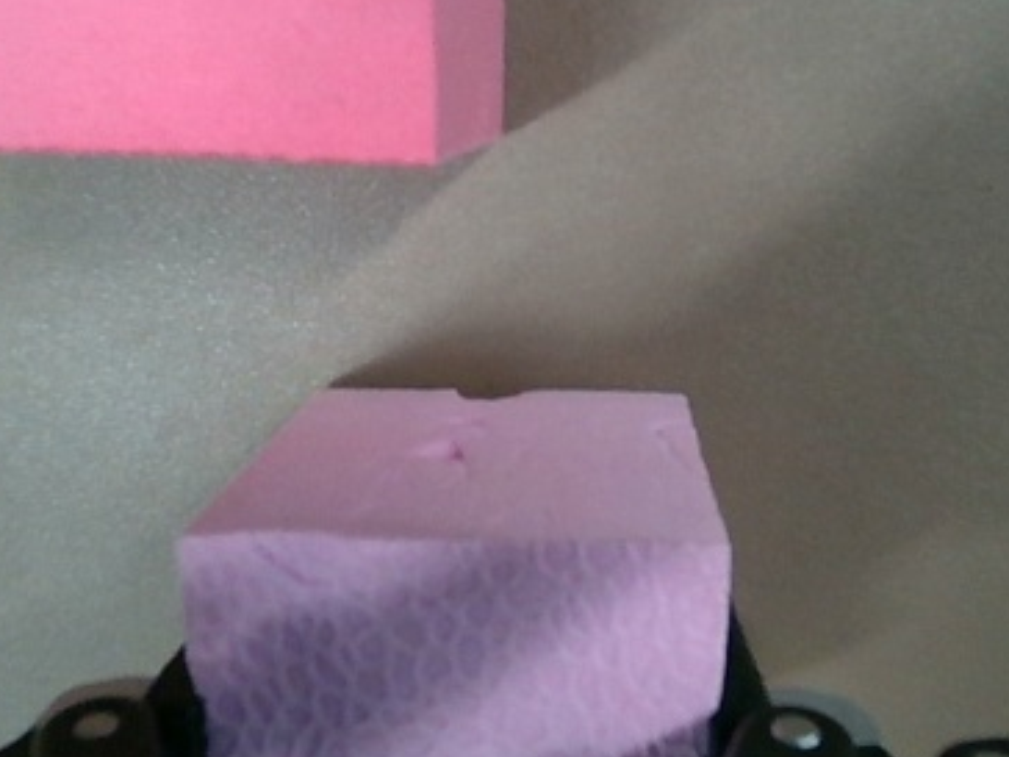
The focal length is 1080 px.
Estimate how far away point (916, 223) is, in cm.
17.0
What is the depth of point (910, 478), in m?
0.18
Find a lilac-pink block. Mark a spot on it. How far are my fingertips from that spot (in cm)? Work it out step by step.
Where the fingertips would meet: pixel (479, 659), depth ≈ 16.4 cm
Lilac-pink block: pixel (461, 600), depth ≈ 11.9 cm
Forward = object depth − fingertip depth = 11.9 − 16.4 = -4.5 cm
Right of the fingertips ≈ 0.1 cm
Down from the fingertips ≈ -2.4 cm
Distance = √(forward² + right² + down²) = √((-4.5)² + 0.1² + (-2.4)²) = 5.1 cm
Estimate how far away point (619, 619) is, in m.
0.12
